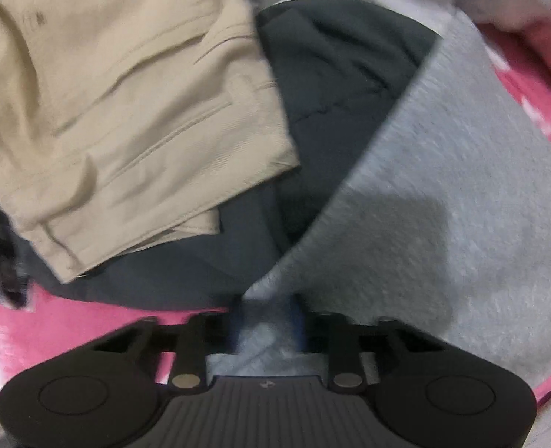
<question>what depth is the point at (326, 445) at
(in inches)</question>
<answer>Approximately 1.4 in</answer>
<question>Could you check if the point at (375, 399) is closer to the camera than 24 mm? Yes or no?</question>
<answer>No</answer>
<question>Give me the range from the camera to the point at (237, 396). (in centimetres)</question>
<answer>Approximately 5.0 cm</answer>
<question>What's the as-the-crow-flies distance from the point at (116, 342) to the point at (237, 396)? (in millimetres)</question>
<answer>Approximately 45 mm</answer>
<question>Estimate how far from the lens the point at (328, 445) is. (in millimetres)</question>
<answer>Approximately 36 mm</answer>
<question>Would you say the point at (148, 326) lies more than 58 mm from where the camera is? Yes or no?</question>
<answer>Yes</answer>
